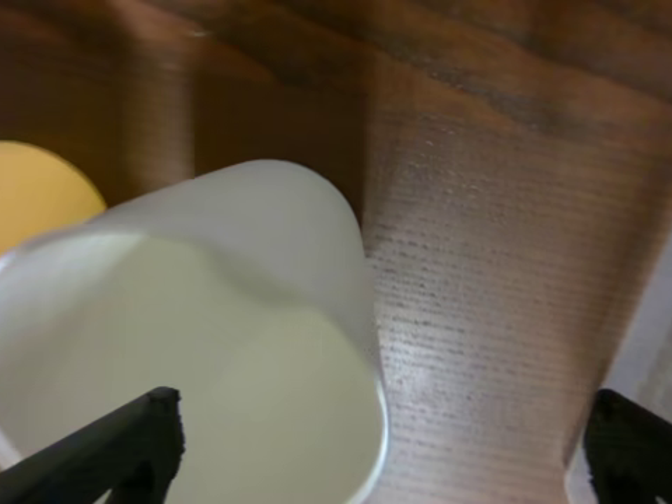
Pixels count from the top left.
gripper pushed 9 centimetres where it points... still short of the yellow cup seen at x=7, y=193? -> no
Camera view: the yellow cup seen at x=7, y=193 left or right of the gripper? -> left
